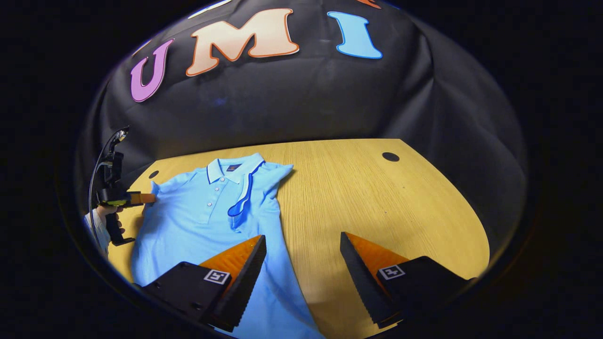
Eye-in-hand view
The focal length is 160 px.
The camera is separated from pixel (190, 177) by 33 cm.
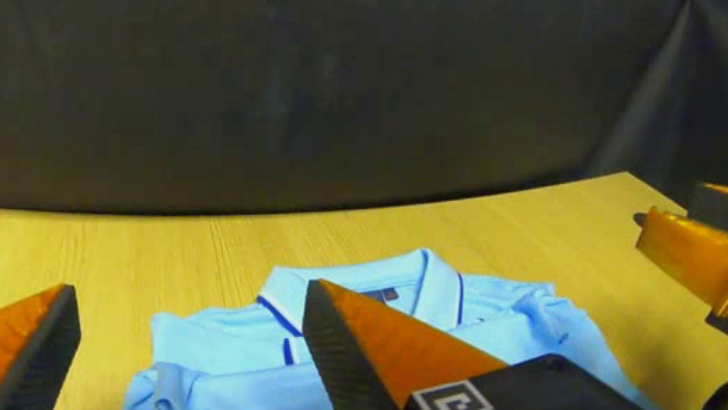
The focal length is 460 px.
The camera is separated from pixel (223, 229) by 37 cm.
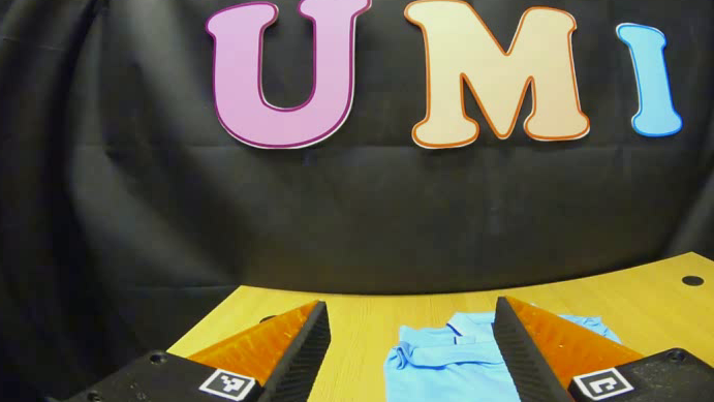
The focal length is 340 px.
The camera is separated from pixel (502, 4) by 46 cm.
